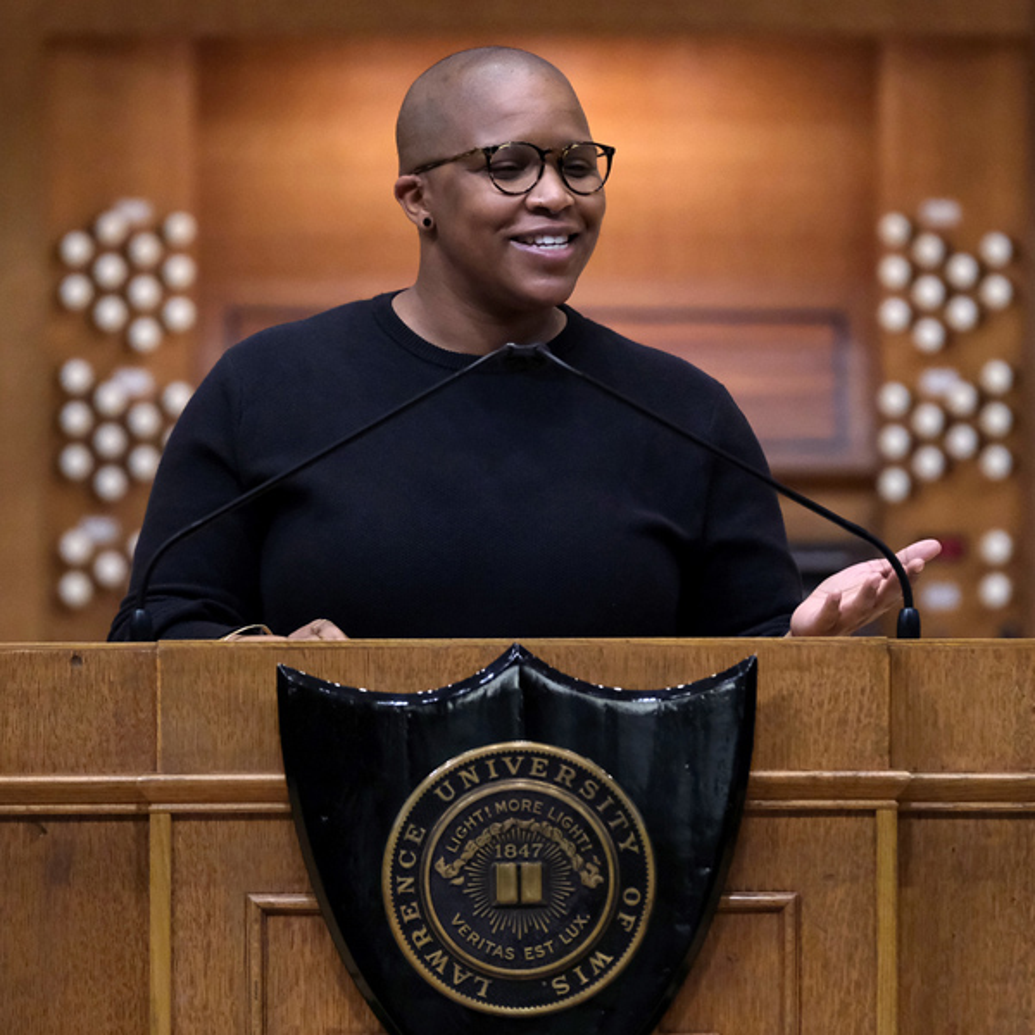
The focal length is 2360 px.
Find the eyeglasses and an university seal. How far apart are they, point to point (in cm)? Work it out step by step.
Eyeglasses: at (533, 161), depth ≈ 214.4 cm
University seal: at (518, 880), depth ≈ 170.4 cm
Difference in the image plane ≈ 58.6 cm
Depth difference = 214.4 − 170.4 = 44.0 cm
Total distance = √(difference in the image plane² + depth difference²) = √(58.6² + 44.0²) = 73.3 cm
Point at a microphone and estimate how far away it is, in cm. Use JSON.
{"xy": [801, 499], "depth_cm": 178.6}
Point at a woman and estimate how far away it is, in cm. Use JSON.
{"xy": [478, 442], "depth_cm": 216.5}
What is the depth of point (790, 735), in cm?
175.5
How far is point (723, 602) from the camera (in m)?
2.21
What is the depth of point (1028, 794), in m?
1.77
